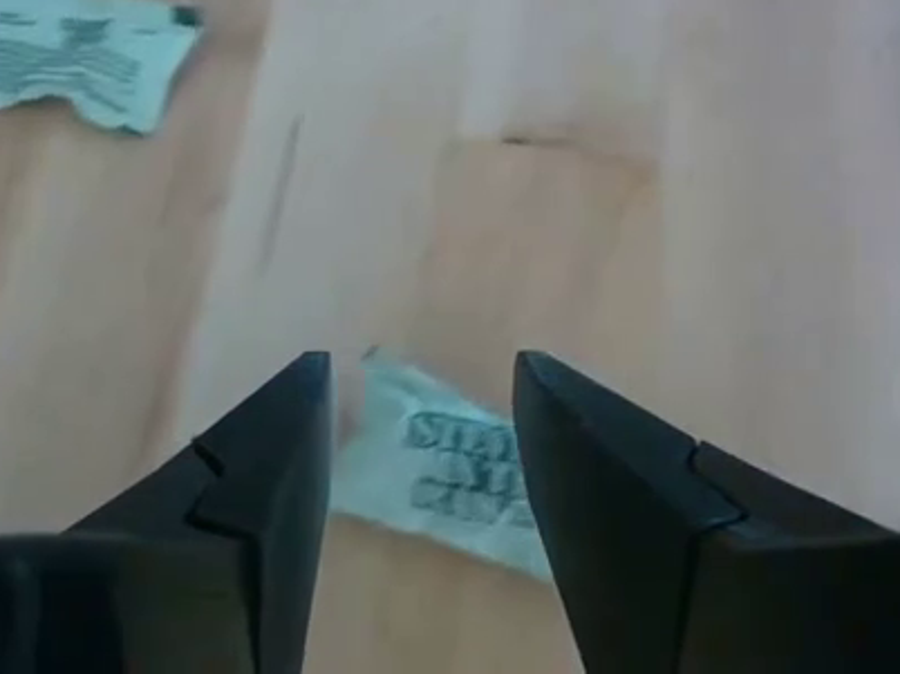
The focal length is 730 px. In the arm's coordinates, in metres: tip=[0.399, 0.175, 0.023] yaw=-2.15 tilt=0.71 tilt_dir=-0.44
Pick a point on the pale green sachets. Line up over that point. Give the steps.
Pale green sachets: at (446, 473)
Where the gripper would land: (442, 412)
Offset right in the image ~ 0.001 m
Offset up in the image ~ -0.010 m
Image right, in the arm's axes = (cos(yaw), sin(yaw)) = (cos(-2.15), sin(-2.15)) = (-0.547, -0.837)
Image up, in the arm's axes = (-sin(yaw), cos(yaw)) = (0.837, -0.547)
Move = offset right * image right + offset up * image up = 0.001 * (-0.547, -0.837) + (-0.010) * (0.837, -0.547) = (-0.009, 0.005) m
New position = tip + move = (0.399, 0.175) + (-0.009, 0.005) = (0.390, 0.180) m
Length of the move = sqrt((-0.009)**2 + 0.005**2) = 0.010 m
Lined up before moving (within 0.02 m)? 0.010 < 0.02, so yes
